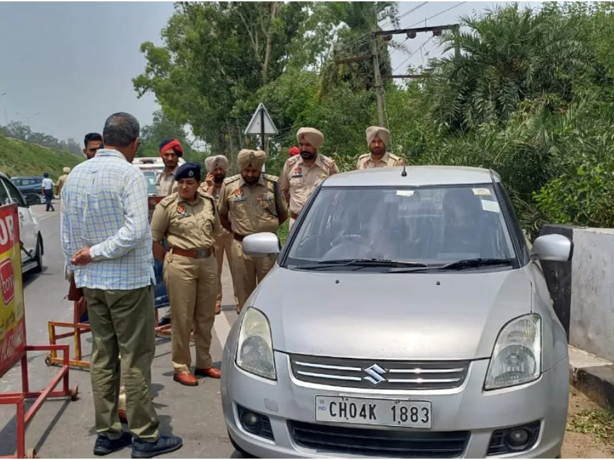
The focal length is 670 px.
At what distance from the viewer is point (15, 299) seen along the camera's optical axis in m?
4.16

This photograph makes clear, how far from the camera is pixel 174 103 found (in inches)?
1655

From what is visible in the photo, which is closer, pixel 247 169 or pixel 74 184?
pixel 74 184

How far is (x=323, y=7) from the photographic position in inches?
1560

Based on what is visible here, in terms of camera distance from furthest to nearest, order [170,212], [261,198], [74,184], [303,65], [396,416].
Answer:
[303,65] → [261,198] → [170,212] → [74,184] → [396,416]

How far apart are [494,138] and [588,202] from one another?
2.96 metres

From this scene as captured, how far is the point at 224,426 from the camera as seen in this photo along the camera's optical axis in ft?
14.5

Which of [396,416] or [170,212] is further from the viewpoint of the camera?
[170,212]

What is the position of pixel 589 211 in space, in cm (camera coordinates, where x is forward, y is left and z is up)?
(618, -255, 17)

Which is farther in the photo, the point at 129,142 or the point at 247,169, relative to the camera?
the point at 247,169

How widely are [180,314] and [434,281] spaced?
238 cm

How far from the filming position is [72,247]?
390 centimetres

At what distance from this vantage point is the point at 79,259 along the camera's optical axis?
12.3 feet

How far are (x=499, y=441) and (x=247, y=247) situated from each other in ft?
6.87

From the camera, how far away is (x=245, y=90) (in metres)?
31.4

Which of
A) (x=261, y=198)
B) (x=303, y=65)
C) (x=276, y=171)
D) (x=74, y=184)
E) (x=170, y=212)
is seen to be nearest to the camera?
(x=74, y=184)

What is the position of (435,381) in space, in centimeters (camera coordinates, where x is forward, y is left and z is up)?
(297, -56, -66)

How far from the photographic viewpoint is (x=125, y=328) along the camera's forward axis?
151 inches

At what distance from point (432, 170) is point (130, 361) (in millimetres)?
2451

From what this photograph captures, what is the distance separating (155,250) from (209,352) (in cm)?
102

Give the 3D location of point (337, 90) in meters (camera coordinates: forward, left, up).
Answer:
(23.65, -1.06, 4.89)

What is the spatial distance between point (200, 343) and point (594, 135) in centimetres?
502

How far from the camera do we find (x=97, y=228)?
3.80 metres
